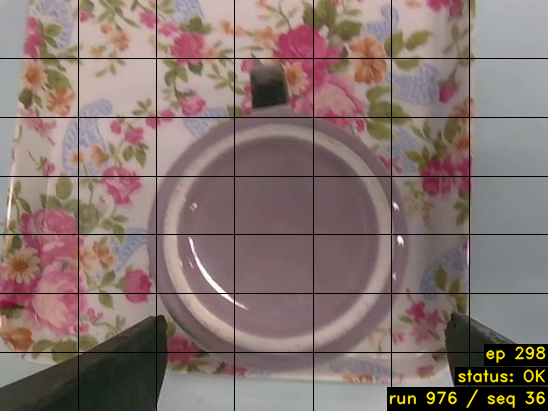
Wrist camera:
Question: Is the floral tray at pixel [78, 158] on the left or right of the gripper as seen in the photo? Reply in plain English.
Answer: Left.

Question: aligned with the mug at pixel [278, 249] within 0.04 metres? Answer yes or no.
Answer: yes

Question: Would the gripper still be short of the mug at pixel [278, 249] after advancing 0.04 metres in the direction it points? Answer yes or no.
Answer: no

